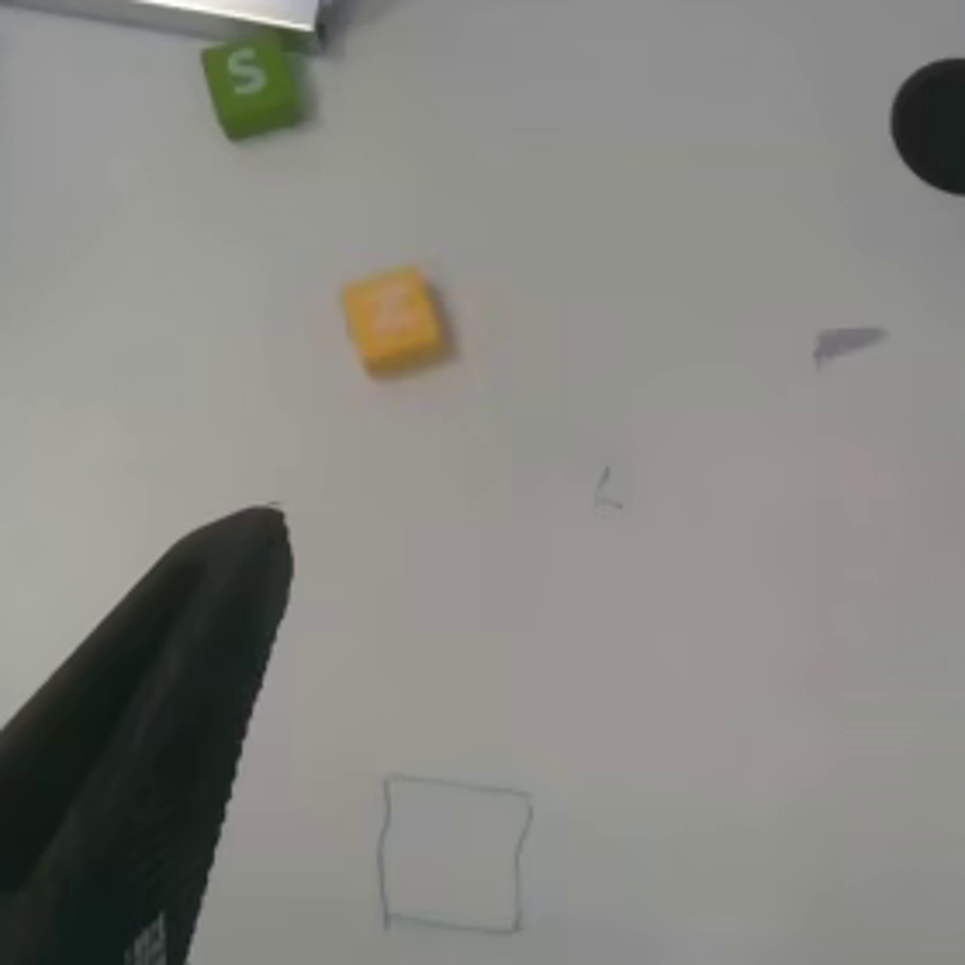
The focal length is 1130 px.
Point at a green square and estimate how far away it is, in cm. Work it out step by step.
Location: (250, 70)
Edge pixels: (242, 43), (266, 129)
Span in the image = √((266 − 242)² + (129 − 43)²) = 89 px
Actual span ≈ 3.1 cm
Depth = focal length × actual span / span in the image = 1130 × 3.1 / 89 = 39.4 cm
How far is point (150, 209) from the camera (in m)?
0.42
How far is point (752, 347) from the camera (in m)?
0.42
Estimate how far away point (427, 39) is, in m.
0.43
